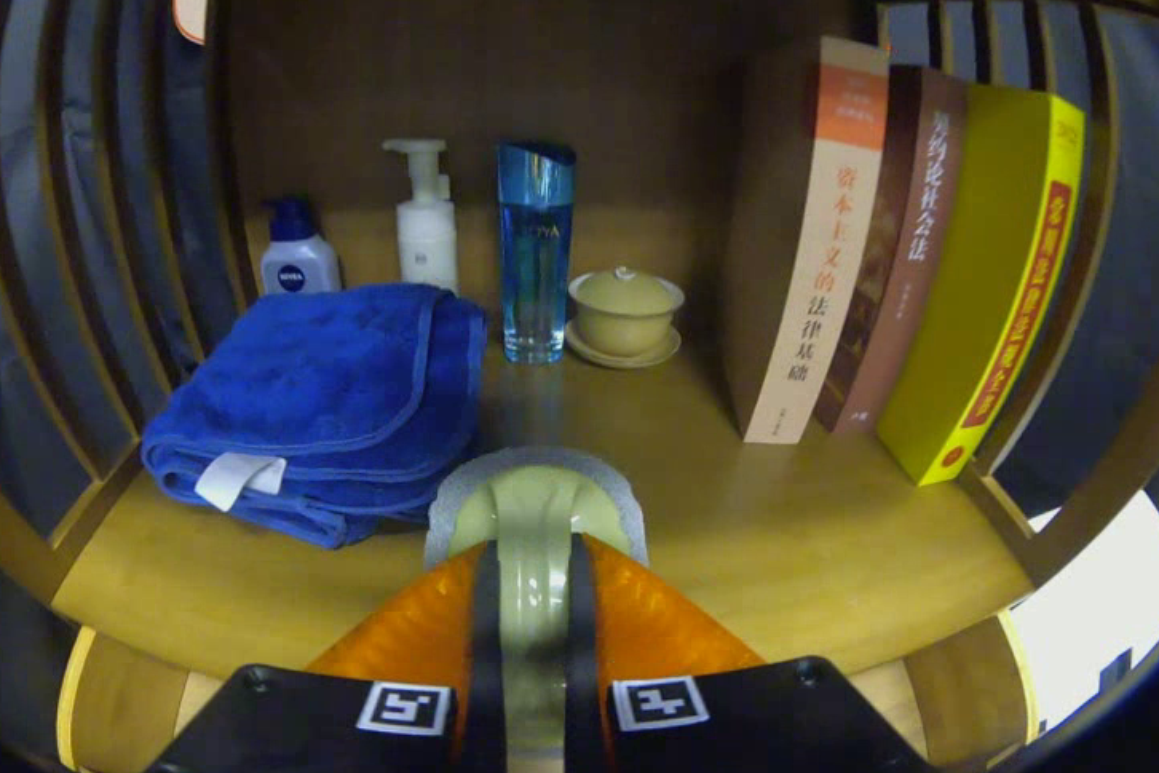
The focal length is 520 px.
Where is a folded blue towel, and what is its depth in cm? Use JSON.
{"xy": [329, 406], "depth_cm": 25.5}
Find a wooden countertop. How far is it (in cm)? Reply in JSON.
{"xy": [799, 542], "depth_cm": 23.8}
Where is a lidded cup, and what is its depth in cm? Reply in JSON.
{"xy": [626, 313], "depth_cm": 37.2}
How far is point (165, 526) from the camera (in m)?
0.23
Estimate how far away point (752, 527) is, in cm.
25.1
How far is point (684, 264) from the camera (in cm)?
45.2
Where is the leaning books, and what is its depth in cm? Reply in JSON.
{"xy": [896, 254], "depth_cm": 25.1}
